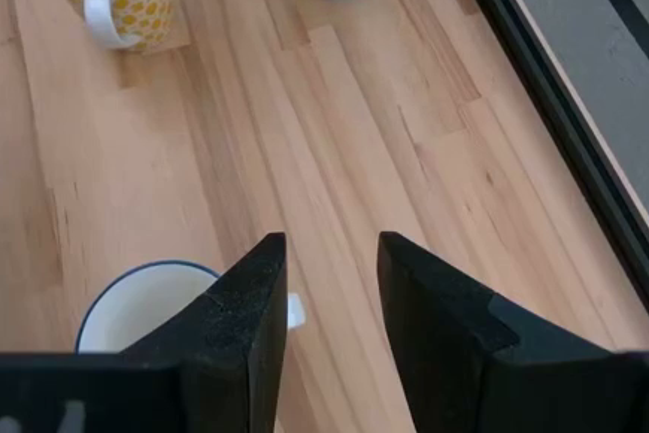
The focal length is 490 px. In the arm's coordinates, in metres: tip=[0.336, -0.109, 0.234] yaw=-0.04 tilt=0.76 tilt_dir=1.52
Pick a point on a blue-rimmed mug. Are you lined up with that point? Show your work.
Blue-rimmed mug: at (139, 312)
Going straight down, the gripper lands at: (302, 331)
Error right in the picture ≈ -0.082 m
Error up in the picture ≈ 0.000 m
Picture right, in the arm's axes = (cos(yaw), sin(yaw)) = (cos(-0.04), sin(-0.04)) = (0.999, -0.040)
Picture up, in the arm's axes = (-sin(yaw), cos(yaw)) = (0.040, 0.999)
Move = error right × picture right + error up × picture up = -0.082 × (0.999, -0.040) + 0.000 × (0.040, 0.999) = (-0.082, 0.003) m
Target = tip + move = (0.336, -0.109) + (-0.082, 0.003) = (0.254, -0.106) m
Length of the move = √((-0.082)² + 0.003²) = 0.082 m
Lined up (within 0.02 m)? 0.082 ≥ 0.02, so no
